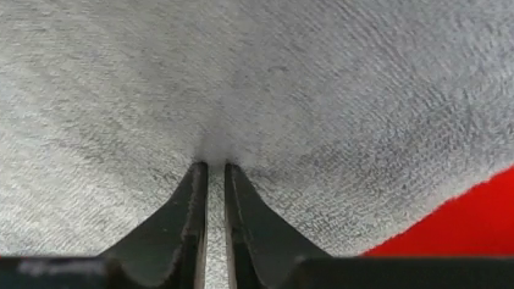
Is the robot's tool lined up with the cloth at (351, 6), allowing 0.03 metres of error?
nope
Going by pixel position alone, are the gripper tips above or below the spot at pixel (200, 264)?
above
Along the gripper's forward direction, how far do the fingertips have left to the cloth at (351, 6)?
0.015 metres
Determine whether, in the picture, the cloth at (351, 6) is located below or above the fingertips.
above
